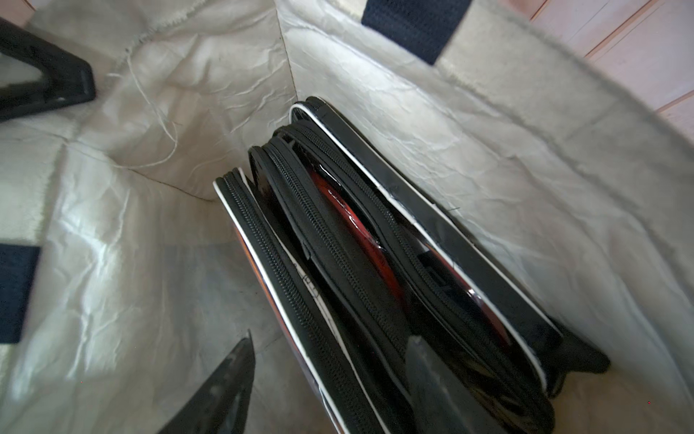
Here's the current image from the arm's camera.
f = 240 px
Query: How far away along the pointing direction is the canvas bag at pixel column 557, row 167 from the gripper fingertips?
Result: Around 3.0 cm to go.
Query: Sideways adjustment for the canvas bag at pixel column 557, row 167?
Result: Roughly 8.6 cm right for the canvas bag at pixel column 557, row 167.
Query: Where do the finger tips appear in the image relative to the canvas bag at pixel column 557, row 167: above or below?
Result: The finger tips appear below the canvas bag at pixel column 557, row 167 in the image.
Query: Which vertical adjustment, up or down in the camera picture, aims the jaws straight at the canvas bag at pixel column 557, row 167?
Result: Go up.
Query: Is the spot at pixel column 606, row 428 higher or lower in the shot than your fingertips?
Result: In the shot, the spot at pixel column 606, row 428 appears lower than the fingertips.
